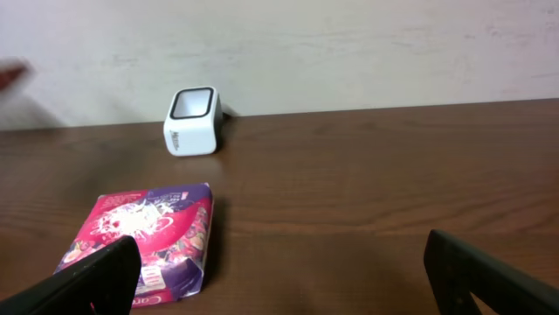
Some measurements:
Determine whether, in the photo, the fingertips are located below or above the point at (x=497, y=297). Above
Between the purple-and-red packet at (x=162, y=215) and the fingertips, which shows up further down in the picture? The fingertips
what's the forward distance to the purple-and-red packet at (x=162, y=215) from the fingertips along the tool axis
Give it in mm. ~154 millimeters
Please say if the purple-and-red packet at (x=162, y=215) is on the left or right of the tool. Left
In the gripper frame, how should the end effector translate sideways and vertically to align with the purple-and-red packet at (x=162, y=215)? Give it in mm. Left 113 millimeters; down 96 millimeters
